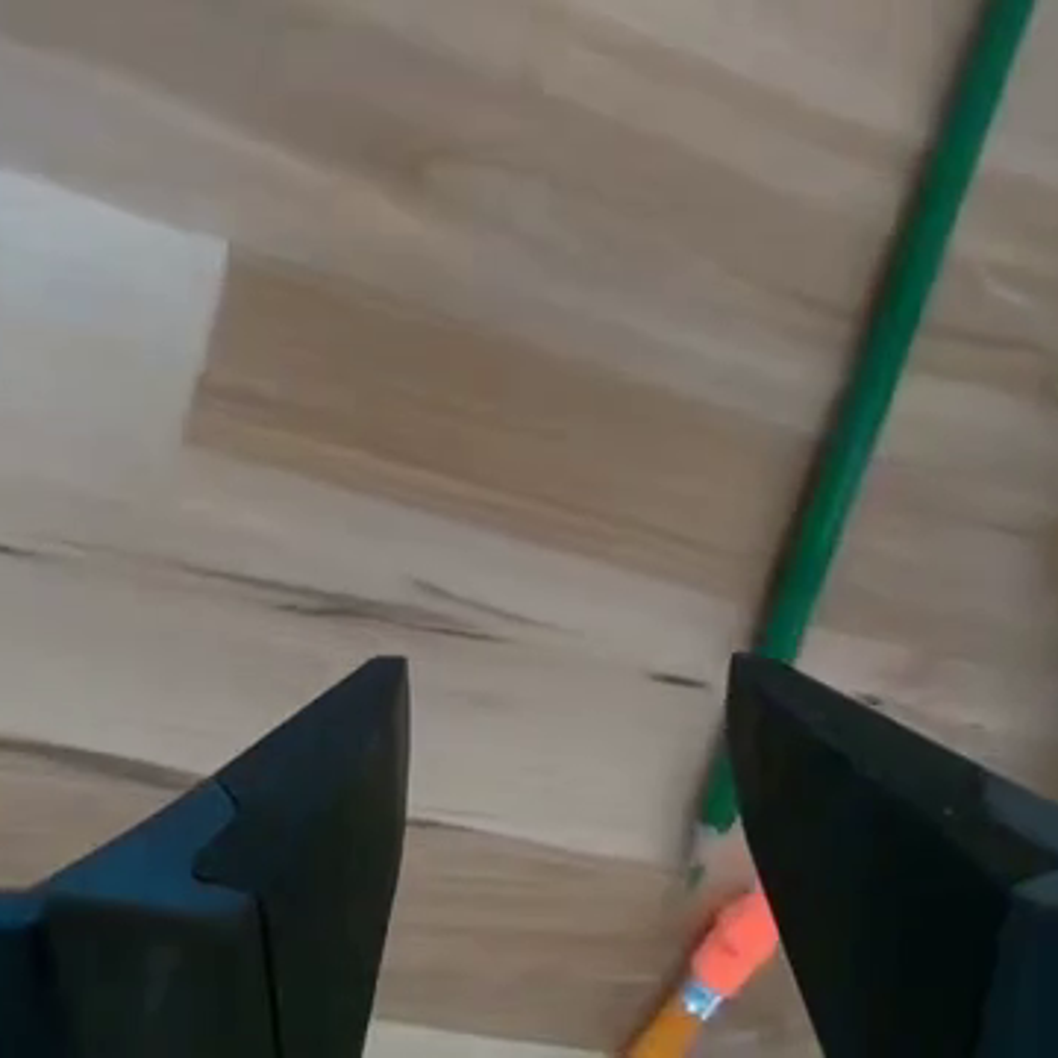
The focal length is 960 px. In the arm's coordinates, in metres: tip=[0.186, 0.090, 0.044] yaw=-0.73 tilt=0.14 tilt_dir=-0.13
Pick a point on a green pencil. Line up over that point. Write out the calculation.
Green pencil: at (871, 383)
Where the gripper would land: (511, 543)
Error right in the picture ~ 0.064 m
Error up in the picture ~ 0.026 m
Picture right, in the arm's axes = (cos(yaw), sin(yaw)) = (cos(-0.73), sin(-0.73)) = (0.745, -0.667)
Picture up, in the arm's axes = (-sin(yaw), cos(yaw)) = (0.667, 0.745)
Move = error right * picture right + error up * picture up = 0.064 * (0.745, -0.667) + 0.026 * (0.667, 0.745) = (0.065, -0.023) m
New position = tip + move = (0.186, 0.090) + (0.065, -0.023) = (0.251, 0.067) m
Length of the move = sqrt(0.065**2 + (-0.023)**2) = 0.069 m
Lined up before moving (within 0.02 m)? 0.069 >= 0.02, so no
